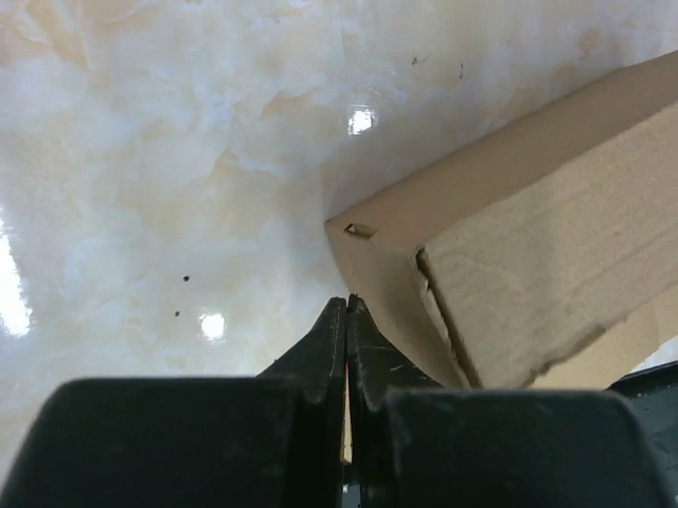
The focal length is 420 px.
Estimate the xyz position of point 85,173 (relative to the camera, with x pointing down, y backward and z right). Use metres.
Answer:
(-0.029, -0.147, -0.093)

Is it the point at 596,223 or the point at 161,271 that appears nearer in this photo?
the point at 596,223

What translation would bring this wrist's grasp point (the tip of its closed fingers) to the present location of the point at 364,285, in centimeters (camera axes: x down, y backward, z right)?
(-0.8, -0.8, 0.7)

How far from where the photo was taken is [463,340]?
10.3 centimetres

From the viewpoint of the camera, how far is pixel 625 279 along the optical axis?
4.49 inches

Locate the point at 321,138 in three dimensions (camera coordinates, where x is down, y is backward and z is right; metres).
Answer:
(-0.048, -0.172, -0.010)

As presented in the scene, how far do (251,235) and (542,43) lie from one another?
6.40 inches

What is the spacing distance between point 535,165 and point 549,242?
0.025 metres

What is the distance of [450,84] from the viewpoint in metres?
0.184

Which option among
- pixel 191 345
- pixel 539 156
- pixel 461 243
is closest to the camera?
pixel 461 243

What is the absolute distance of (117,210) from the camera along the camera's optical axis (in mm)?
153

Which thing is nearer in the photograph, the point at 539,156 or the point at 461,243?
the point at 461,243

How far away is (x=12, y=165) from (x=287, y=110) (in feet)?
0.320

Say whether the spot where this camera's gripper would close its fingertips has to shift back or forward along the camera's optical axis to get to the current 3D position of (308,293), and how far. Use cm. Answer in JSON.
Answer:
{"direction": "forward", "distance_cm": 4.0}

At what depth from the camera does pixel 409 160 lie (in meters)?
0.188

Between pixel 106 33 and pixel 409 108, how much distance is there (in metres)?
0.117

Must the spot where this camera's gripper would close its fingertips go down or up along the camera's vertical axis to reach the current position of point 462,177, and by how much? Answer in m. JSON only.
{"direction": "up", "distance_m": 0.046}

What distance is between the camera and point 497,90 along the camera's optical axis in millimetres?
192

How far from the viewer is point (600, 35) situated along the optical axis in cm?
20.3

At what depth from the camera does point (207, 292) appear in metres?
0.174

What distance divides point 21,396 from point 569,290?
199 mm

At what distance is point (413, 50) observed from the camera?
0.174 meters

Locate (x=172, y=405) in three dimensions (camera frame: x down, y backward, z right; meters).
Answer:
(0.012, -0.033, -0.014)

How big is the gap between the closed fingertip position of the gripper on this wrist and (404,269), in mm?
47

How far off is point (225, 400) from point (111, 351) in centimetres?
16.1

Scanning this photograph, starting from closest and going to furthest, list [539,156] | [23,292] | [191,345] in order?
1. [539,156]
2. [23,292]
3. [191,345]
